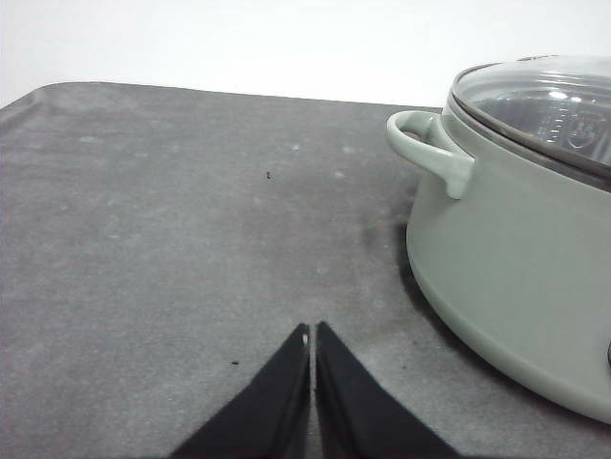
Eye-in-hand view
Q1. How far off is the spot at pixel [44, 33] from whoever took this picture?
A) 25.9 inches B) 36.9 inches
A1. A

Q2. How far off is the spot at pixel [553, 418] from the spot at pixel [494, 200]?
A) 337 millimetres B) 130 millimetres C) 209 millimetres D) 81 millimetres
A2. B

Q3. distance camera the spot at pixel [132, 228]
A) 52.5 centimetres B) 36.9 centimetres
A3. B

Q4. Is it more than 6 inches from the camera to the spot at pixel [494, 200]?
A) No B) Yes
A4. B

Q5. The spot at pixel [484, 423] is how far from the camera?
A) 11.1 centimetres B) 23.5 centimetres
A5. B

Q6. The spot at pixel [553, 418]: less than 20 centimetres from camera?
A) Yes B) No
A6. B

